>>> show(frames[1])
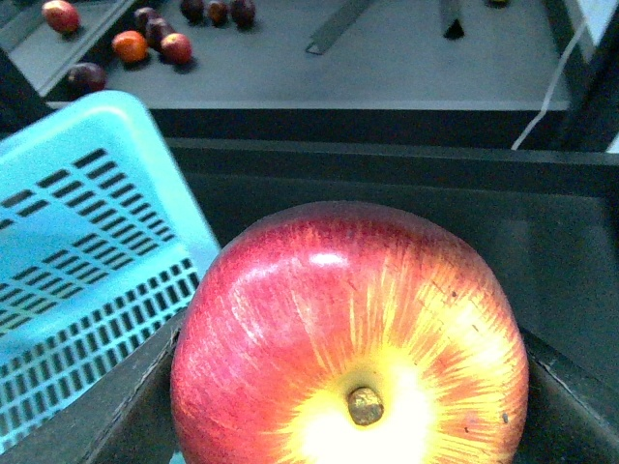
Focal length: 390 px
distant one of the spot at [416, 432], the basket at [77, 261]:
basket at [77, 261]
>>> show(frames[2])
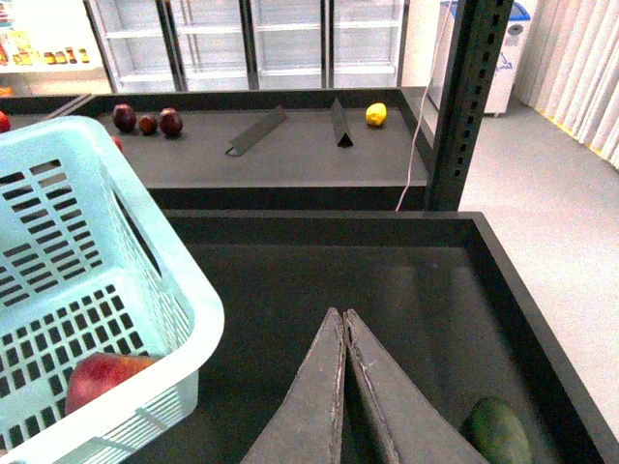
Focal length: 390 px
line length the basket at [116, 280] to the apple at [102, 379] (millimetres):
168
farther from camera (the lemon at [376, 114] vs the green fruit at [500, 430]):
lemon
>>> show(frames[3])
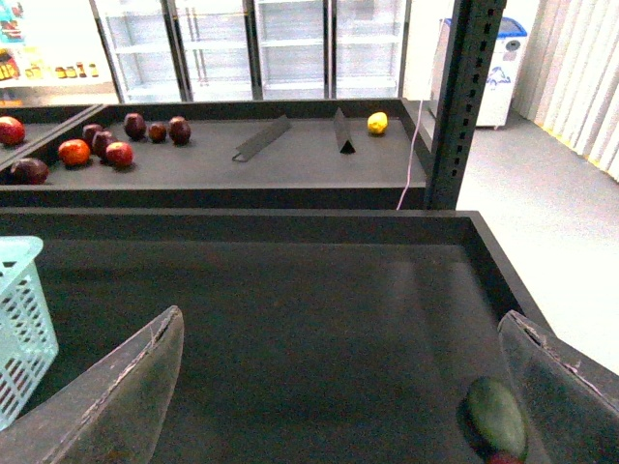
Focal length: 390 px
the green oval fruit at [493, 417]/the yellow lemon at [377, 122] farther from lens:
yellow lemon
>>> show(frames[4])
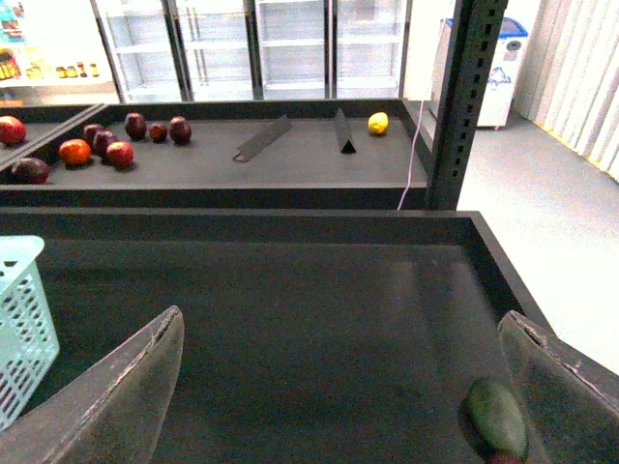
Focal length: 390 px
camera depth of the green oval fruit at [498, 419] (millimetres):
434
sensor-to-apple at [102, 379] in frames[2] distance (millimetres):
323
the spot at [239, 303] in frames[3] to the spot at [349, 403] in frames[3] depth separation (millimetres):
163
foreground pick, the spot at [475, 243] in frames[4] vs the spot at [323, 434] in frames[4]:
spot at [323, 434] in frames[4]
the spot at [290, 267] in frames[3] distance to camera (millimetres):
743
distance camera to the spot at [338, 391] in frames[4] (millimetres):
517
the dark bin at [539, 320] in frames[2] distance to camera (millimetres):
526
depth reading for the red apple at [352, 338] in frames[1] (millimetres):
60
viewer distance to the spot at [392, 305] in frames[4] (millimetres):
652
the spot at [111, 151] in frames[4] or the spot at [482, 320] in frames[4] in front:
spot at [482, 320] in frames[4]
